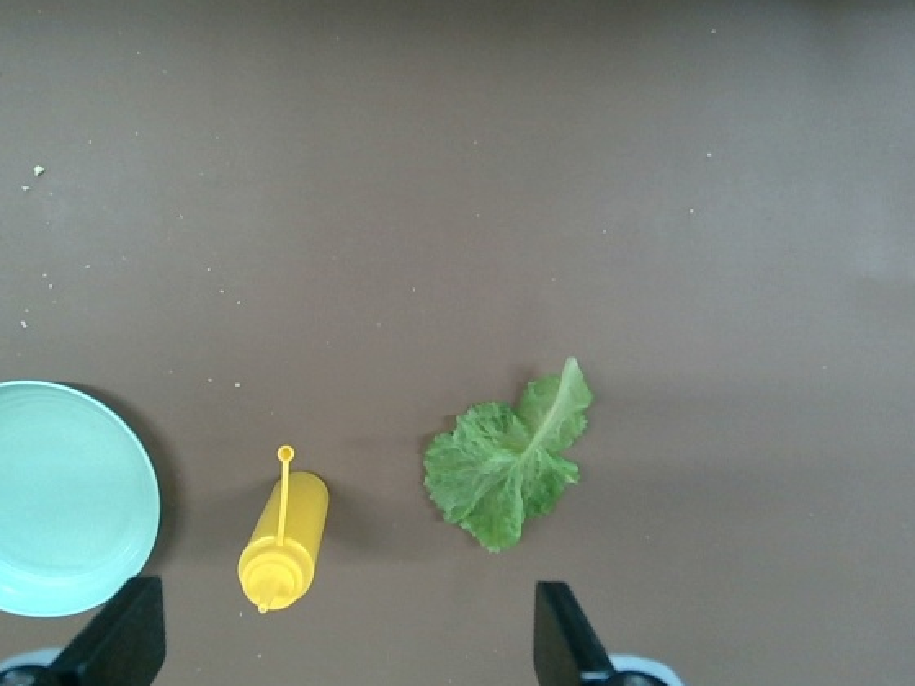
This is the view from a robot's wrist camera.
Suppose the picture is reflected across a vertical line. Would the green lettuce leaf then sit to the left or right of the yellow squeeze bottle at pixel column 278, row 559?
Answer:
left
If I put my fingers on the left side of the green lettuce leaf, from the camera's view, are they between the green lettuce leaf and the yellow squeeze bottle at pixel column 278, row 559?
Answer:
yes
